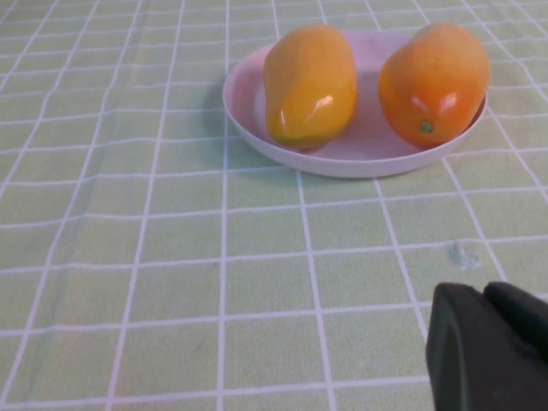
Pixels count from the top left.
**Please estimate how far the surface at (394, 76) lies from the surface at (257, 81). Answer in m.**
About 0.112 m.

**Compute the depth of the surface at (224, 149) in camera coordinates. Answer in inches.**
About 14.7 in.

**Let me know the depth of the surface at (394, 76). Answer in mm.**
About 346 mm.

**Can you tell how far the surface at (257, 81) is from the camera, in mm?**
About 411 mm.

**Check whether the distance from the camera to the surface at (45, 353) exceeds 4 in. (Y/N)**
Y.

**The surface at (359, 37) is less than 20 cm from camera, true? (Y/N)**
N.

